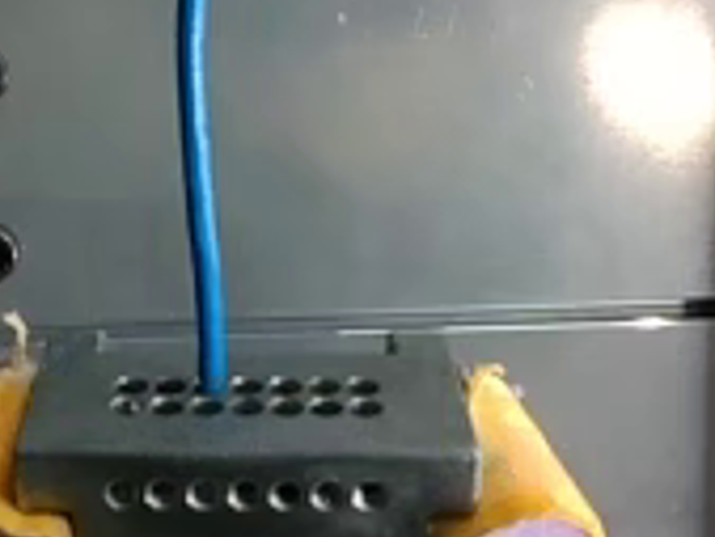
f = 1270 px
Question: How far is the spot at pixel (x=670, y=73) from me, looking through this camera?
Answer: Looks like 22.2 cm.

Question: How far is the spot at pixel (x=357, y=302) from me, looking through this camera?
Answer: Looks like 22.4 cm.

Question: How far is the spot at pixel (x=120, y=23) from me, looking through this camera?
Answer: Looks like 20.9 cm.

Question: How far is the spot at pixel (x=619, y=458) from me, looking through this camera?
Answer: Looks like 23.5 cm.

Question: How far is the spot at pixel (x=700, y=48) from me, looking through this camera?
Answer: Looks like 22.1 cm.

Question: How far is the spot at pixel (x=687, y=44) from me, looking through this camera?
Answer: Looks like 22.1 cm.

